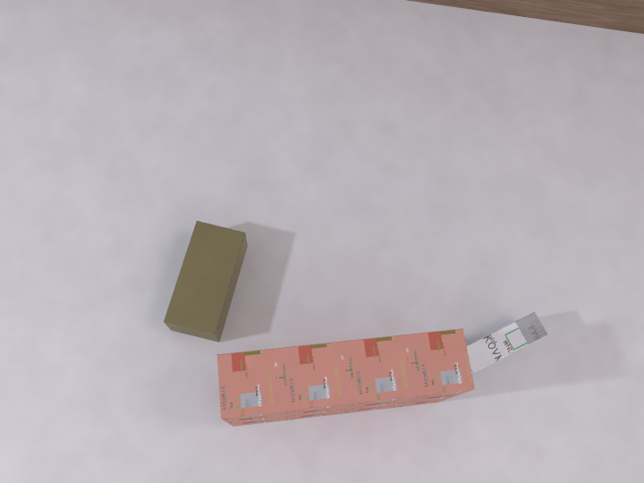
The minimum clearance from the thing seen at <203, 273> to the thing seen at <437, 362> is 42 mm.
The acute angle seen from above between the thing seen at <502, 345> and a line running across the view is 26°.
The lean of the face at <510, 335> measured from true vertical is 90°.
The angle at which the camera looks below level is 71°.
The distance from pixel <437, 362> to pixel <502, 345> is 153 mm.
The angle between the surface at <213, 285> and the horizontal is 0°.
